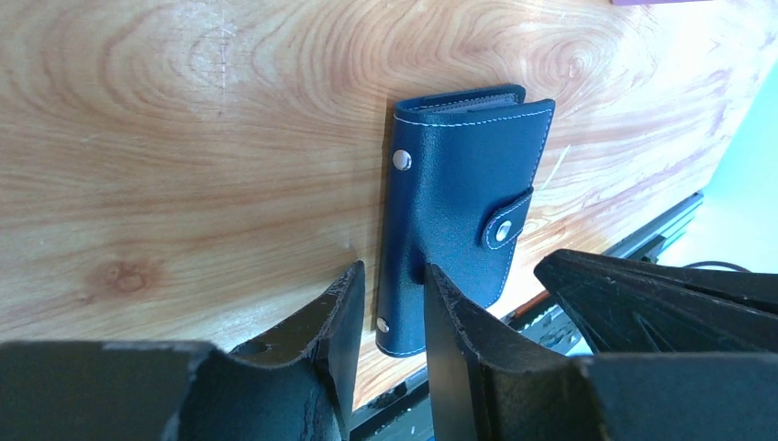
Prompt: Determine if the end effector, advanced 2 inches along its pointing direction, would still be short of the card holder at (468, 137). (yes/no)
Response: no

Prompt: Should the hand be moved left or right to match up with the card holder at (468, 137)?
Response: Right for the card holder at (468, 137).

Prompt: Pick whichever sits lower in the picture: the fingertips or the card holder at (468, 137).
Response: The fingertips are lower in the picture.

